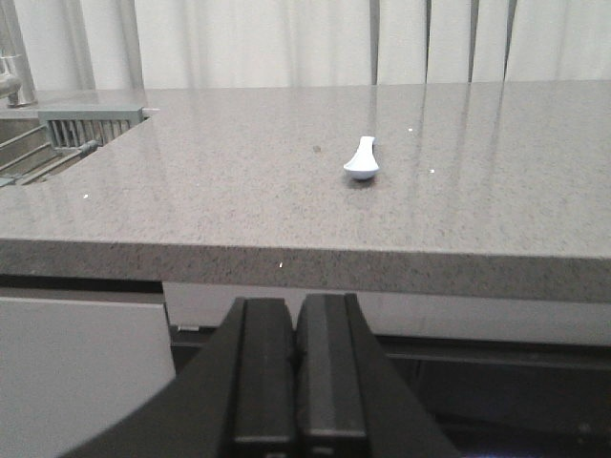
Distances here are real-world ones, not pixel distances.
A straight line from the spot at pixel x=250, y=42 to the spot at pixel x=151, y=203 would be 57.9 cm long.
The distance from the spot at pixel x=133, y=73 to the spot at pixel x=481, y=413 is 93.2 cm.
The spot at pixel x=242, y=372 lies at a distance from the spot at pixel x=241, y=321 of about 1.5 cm.
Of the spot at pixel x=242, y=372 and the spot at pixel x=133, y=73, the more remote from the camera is the spot at pixel x=133, y=73.
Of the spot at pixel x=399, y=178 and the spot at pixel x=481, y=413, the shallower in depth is the spot at pixel x=481, y=413.
